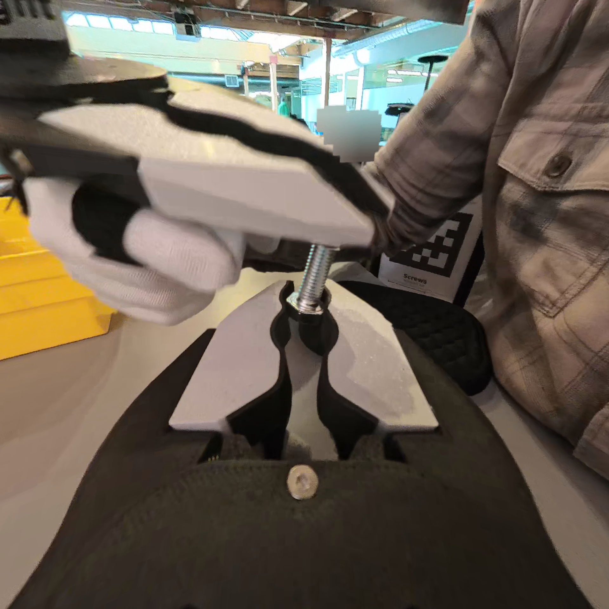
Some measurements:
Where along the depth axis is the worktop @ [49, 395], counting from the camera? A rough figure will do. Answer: around 21 cm
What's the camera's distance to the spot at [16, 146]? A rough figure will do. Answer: around 7 cm
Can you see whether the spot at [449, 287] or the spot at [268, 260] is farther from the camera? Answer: the spot at [449, 287]
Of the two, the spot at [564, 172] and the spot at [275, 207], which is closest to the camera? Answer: the spot at [275, 207]
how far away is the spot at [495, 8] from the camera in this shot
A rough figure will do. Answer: around 18 cm
